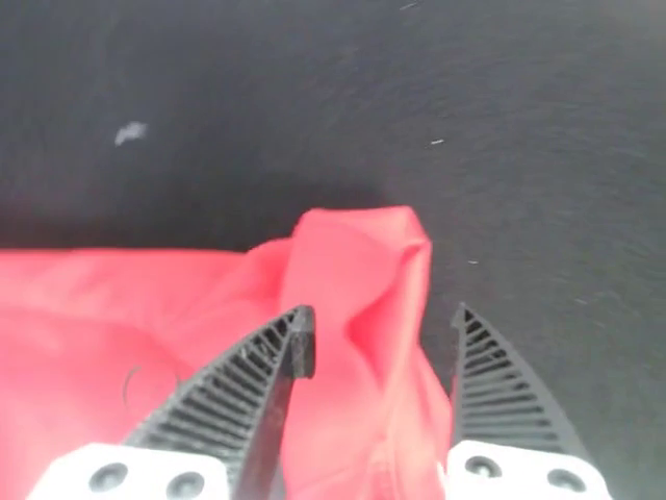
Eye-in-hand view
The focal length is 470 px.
the surface at (201, 44) distance from lens ... 26 cm
farther object (the surface at (175, 429) | the surface at (613, 80)) ... The surface at (613, 80)
the surface at (613, 80) to the surface at (622, 367) dist ... 13 cm
